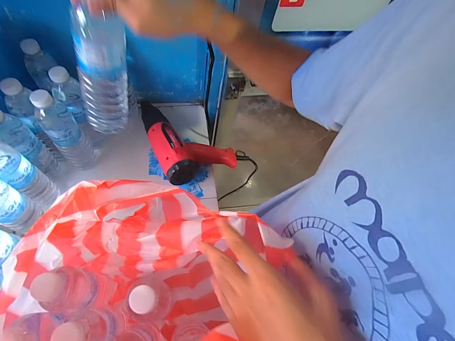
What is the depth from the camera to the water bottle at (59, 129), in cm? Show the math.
Opposite edges: (33, 91), (91, 167)
Real span across the line of sight ≈ 20.1 cm
Apparent span = √((91 - 33)² + (167 - 91)²) = 96 px
Focal length ≈ 240 px
Distance = focal length × real span / apparent span = 240 × 20.1 / 96 = 50.2 cm
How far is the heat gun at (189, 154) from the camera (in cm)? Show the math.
Opposite edges: (140, 109), (237, 163)
Real span across the line of sight ≈ 28.2 cm
Apparent span = √((237 - 140)² + (163 - 109)²) = 111 px
Distance = focal length × real span / apparent span = 240 × 28.2 / 111 = 61.0 cm
